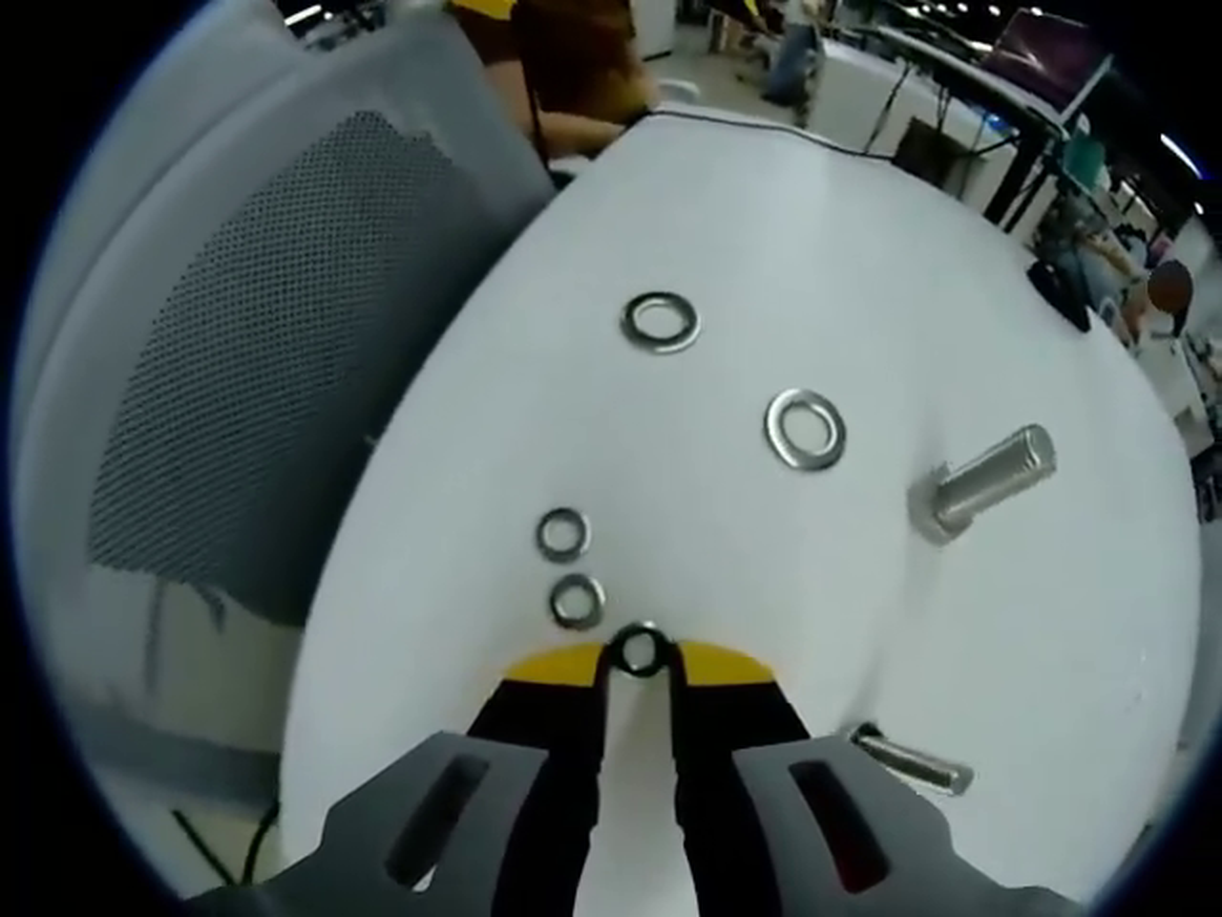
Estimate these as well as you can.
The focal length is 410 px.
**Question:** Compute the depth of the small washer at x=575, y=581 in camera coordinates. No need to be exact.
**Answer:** 13cm

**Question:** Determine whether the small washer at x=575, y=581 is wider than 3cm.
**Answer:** no

